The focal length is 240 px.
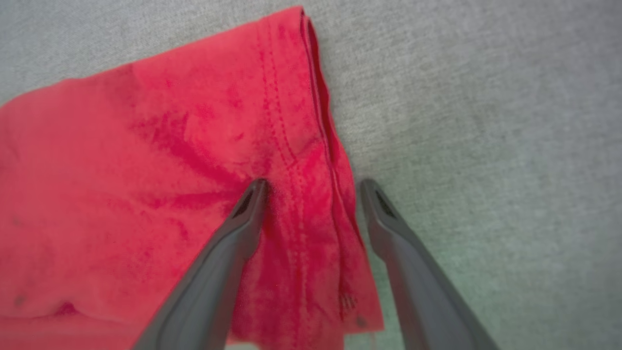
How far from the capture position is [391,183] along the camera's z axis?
3.63 inches

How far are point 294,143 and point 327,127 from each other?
1.5 centimetres

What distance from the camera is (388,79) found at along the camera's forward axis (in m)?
0.09

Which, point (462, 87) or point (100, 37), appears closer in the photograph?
point (462, 87)

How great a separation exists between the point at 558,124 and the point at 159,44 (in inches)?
6.68

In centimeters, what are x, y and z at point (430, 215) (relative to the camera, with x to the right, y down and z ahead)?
(4.6, 1.6, 9.0)

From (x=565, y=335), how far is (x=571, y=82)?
95mm

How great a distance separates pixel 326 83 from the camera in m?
0.10

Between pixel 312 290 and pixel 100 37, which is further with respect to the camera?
pixel 100 37

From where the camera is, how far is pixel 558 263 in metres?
0.08

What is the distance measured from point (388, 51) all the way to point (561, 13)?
6.7 cm

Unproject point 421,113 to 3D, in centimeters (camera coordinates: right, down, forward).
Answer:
(4.3, -2.3, 9.1)

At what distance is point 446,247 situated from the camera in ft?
0.29

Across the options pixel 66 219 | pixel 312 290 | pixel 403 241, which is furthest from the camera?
pixel 66 219

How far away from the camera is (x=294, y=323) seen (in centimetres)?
9.8

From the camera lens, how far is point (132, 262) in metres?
0.11

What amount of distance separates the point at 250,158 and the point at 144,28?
0.09 metres

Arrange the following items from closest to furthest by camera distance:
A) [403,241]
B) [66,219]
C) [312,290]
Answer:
[403,241] → [312,290] → [66,219]

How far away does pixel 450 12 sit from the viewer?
0.296ft

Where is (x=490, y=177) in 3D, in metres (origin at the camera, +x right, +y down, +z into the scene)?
(0.067, 0.001, 0.086)

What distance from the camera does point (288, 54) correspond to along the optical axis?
0.09 metres
